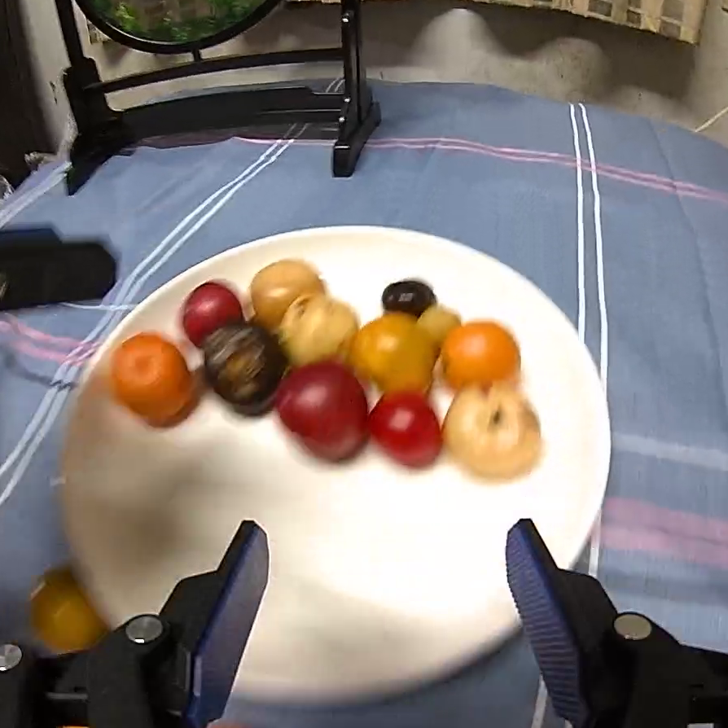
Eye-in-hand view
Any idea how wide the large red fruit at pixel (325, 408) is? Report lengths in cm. roughly 3.7 centimeters
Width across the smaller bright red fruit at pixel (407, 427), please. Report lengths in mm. roughly 31 millimeters
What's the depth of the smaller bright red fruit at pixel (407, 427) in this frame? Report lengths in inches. roughly 8.2 inches
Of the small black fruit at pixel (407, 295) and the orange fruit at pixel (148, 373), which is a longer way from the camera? the small black fruit
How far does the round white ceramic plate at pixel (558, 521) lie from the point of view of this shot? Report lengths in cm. roughly 18.3 centimeters
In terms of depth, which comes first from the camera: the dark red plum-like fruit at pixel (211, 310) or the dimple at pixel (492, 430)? the dimple
